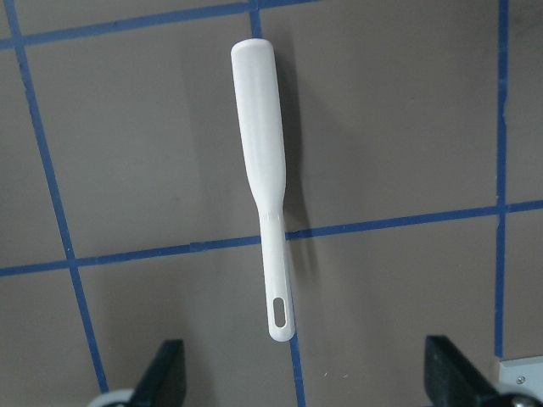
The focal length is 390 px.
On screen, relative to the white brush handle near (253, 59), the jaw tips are lower.
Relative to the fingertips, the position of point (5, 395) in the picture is lower.
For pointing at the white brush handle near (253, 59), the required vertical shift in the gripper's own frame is up.
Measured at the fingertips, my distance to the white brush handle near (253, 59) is 0.260 m.
